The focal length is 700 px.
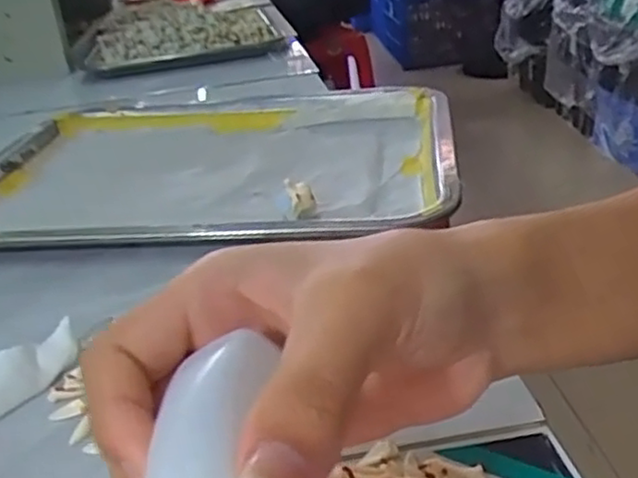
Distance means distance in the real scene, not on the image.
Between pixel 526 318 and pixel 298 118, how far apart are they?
40.7 centimetres

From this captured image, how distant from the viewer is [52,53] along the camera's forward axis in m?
0.968

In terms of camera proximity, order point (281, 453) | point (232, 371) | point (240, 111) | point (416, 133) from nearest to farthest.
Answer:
1. point (281, 453)
2. point (232, 371)
3. point (416, 133)
4. point (240, 111)

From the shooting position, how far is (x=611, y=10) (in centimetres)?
263.5

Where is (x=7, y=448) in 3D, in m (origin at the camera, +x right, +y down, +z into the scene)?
(-0.123, 0.083, 0.273)

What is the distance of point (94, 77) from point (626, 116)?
227.8 cm

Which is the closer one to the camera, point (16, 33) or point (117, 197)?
point (117, 197)

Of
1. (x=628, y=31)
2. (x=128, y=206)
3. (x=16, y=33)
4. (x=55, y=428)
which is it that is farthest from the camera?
(x=628, y=31)

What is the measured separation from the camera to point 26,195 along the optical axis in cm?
50.6

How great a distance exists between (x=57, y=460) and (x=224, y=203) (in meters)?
0.222

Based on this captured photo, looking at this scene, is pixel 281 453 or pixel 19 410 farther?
pixel 19 410

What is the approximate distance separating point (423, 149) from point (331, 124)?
0.107 metres

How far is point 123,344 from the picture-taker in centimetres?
17.6

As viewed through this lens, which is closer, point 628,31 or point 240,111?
point 240,111

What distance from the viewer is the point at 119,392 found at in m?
0.164

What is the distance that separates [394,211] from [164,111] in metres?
0.288

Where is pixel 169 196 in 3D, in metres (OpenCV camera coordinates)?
(-0.102, -0.029, 0.472)

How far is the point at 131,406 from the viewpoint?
162 mm

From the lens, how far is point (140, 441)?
0.508 ft

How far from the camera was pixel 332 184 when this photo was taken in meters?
0.474

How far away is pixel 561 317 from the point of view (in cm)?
22.4

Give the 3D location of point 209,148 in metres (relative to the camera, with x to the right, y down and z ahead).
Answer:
(-0.088, -0.073, 0.555)

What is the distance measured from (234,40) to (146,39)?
118mm
